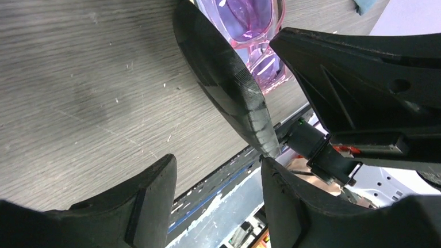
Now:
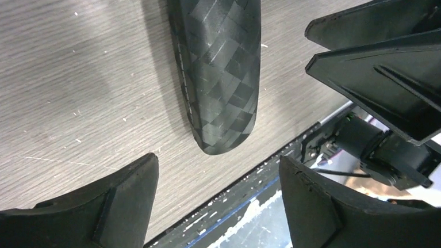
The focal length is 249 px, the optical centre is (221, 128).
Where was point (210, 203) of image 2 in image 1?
[188, 193]
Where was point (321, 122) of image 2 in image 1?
[281, 123]
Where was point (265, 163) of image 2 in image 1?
[238, 155]
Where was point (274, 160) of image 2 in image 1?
[244, 154]
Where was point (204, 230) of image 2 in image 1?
[174, 223]
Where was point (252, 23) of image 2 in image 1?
moved
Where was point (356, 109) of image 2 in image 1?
[305, 115]
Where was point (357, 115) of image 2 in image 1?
[305, 120]
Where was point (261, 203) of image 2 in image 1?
[222, 196]
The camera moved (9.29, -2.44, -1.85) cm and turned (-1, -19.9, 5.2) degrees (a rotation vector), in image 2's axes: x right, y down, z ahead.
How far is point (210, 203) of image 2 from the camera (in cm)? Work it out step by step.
Same point in image 1: (188, 193)
Lens distortion: small
With the camera's turn undone = (188, 193) rotated by (1, 19.9, -5.2) degrees = (281, 188)
Parallax in x = 281 - 210 = 71 px
Pixels from centre = 281 - 221 = 60 px
Depth = (focal length * move right - pixels from centre * move ahead) / parallax = (249 * 9.29 - 60 * (-1.85)) / 71 = (2313.21 - (-111)) / 71 = 2424.21 / 71 = 34.1 cm
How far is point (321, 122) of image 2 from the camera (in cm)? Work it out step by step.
Same point in image 1: (281, 123)
Lens distortion: small
With the camera's turn undone = (281, 123) rotated by (1, 19.9, -5.2) degrees = (384, 107)
Parallax in x = 384 - 321 = 63 px
Pixels from centre = 384 - 221 = 163 px
Depth = (focal length * move right - pixels from centre * move ahead) / parallax = (249 * 9.29 - 163 * (-1.85)) / 63 = (2313.21 - (-301.55)) / 63 = 2614.76 / 63 = 41.5 cm
